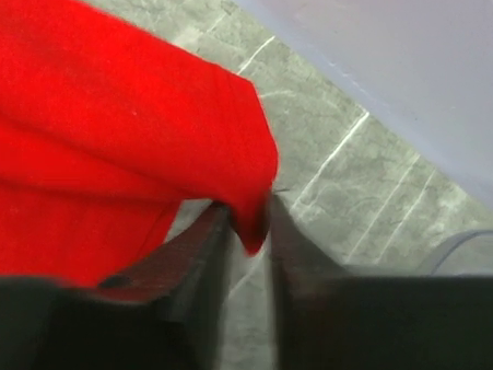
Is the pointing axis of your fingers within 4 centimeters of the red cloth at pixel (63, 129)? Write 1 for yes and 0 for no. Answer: 0
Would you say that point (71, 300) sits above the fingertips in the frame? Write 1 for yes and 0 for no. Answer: 0.
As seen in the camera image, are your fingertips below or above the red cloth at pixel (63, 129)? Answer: The fingertips appear below the red cloth at pixel (63, 129) in the camera image.
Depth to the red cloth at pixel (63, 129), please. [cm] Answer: Close to 14.2 centimeters.
